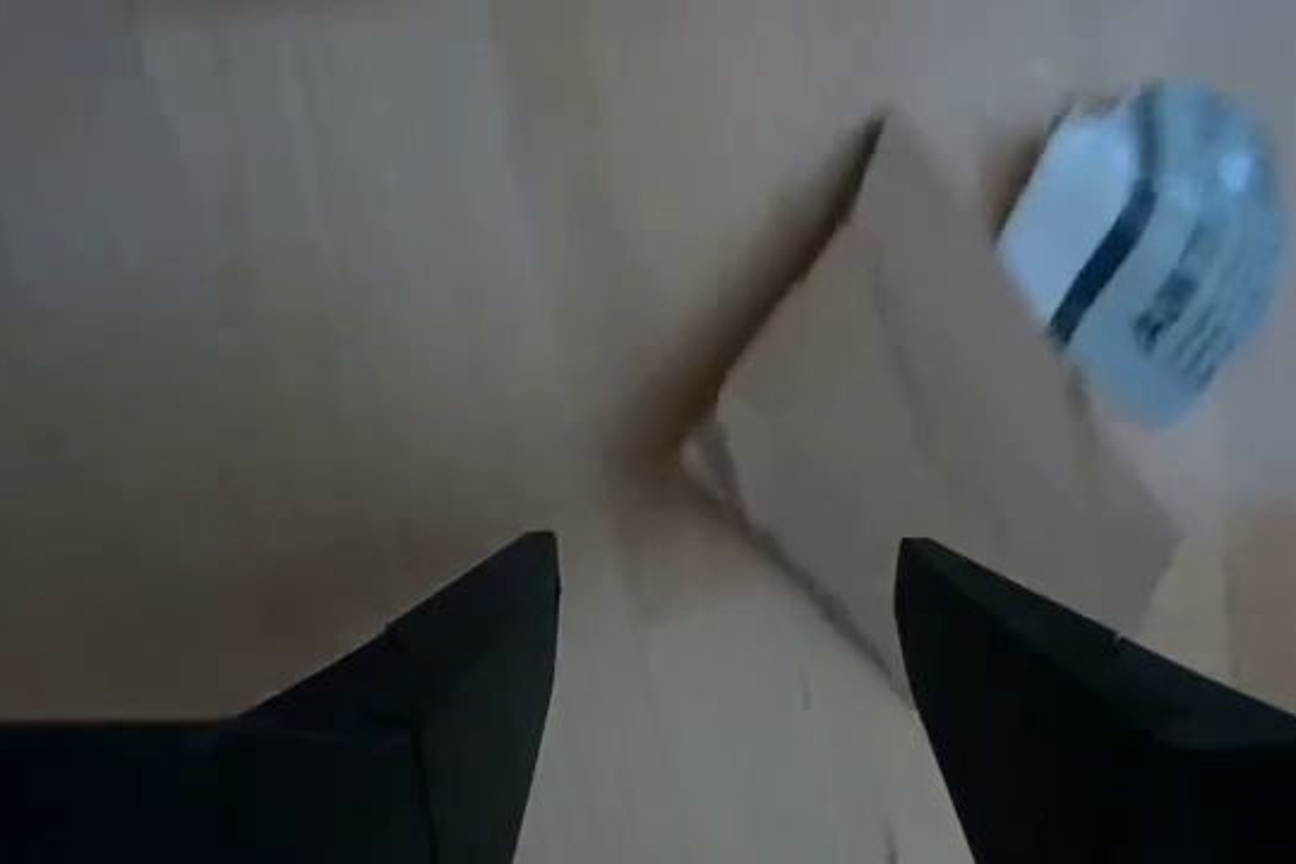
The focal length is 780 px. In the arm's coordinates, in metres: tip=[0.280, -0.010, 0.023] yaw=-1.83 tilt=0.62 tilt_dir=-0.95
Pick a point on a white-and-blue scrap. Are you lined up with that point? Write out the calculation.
White-and-blue scrap: pixel (1143, 253)
Where the gripper would land if lowered straight down: (637, 558)
Error right in the picture: about 0.132 m
Error up in the picture: about 0.072 m
Picture right, in the arm's axes = (cos(yaw), sin(yaw)) = (cos(-1.83), sin(-1.83)) = (-0.256, -0.967)
Picture up, in the arm's axes = (-sin(yaw), cos(yaw)) = (0.967, -0.256)
Move = error right * picture right + error up * picture up = 0.132 * (-0.256, -0.967) + 0.072 * (0.967, -0.256) = (0.036, -0.146) m
Target = tip + move = (0.280, -0.010) + (0.036, -0.146) = (0.316, -0.156) m
Distance to move = sqrt(0.036^2 + (-0.146)^2) = 0.150 m
Lined up (within 0.02 m)? 0.150 >= 0.02, so no
